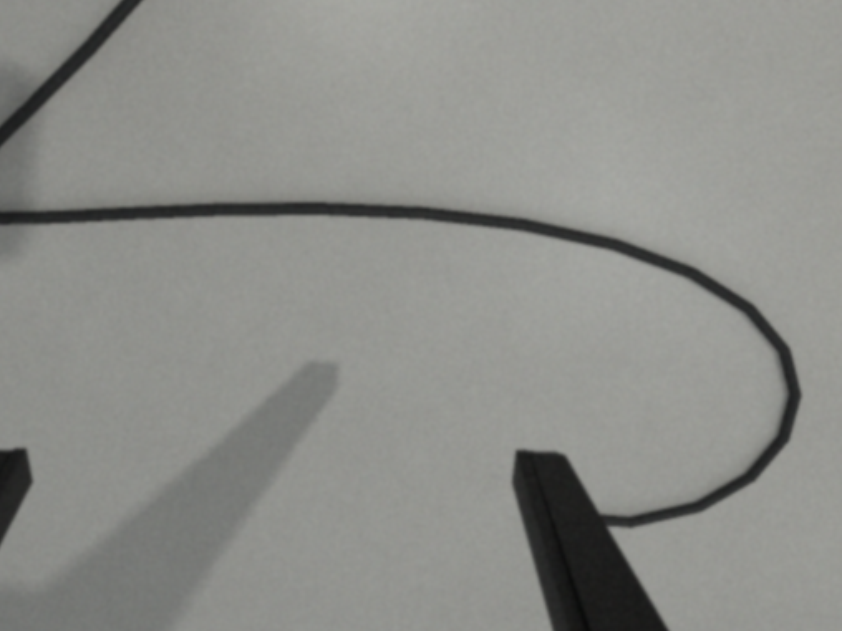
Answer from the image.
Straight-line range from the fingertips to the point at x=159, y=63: 10 centimeters.
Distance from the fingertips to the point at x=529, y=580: 16 centimeters.
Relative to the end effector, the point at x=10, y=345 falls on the left.
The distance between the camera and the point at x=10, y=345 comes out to 20 centimeters.
